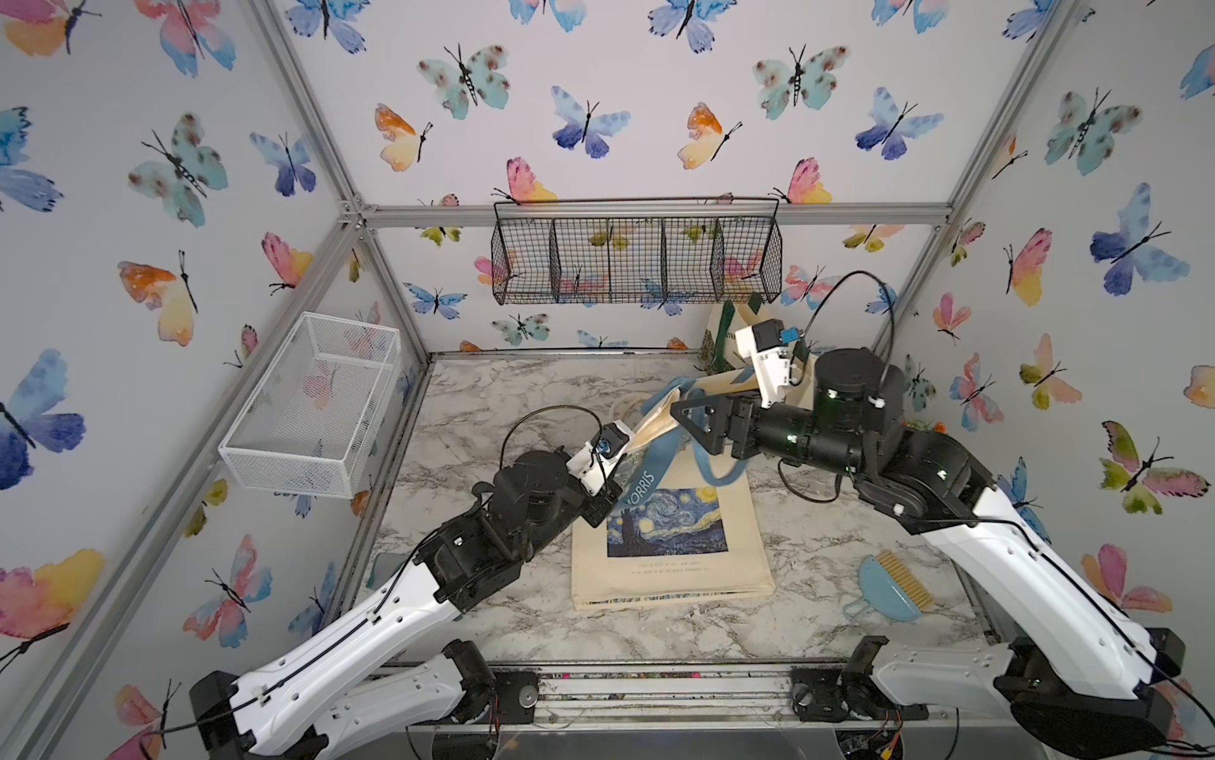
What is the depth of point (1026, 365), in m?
0.792
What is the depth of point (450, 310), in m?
1.167
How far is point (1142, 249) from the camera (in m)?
0.615
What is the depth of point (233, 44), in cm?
68.6
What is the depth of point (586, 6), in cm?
72.9
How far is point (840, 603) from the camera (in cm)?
85.1
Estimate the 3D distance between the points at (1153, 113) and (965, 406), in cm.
50.6
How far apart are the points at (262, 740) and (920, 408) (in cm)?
123.3
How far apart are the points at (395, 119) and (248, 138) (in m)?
0.225
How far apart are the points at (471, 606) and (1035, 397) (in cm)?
90.5
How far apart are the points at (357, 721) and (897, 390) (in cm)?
62.6
